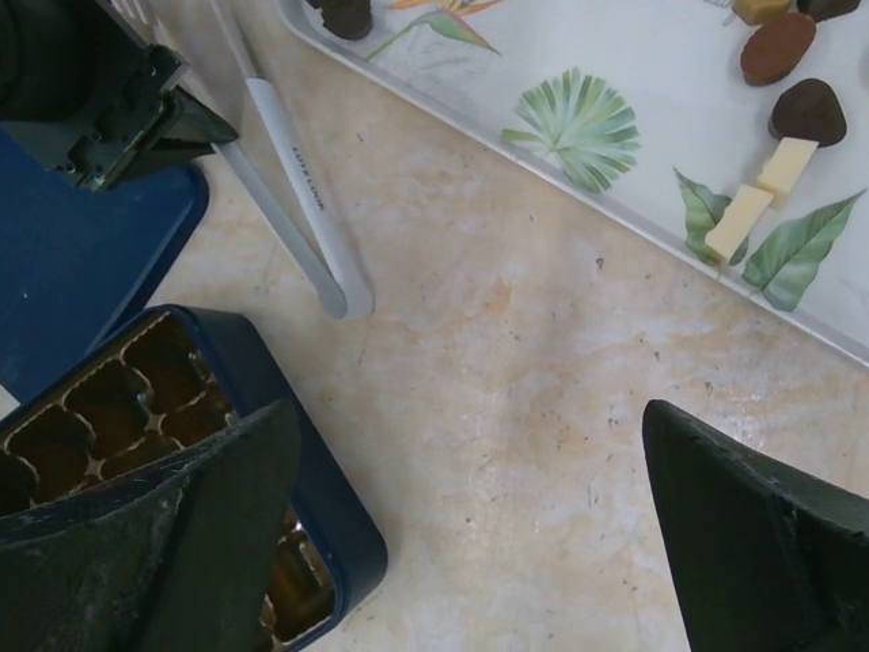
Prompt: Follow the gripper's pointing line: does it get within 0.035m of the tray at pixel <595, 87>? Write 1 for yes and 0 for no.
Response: 0

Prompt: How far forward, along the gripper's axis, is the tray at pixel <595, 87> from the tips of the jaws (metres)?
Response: Roughly 0.219m.

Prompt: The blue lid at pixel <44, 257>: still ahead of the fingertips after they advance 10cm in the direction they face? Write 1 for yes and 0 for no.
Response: 1

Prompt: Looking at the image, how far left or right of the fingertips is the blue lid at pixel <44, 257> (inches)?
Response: Approximately 10.9in left.

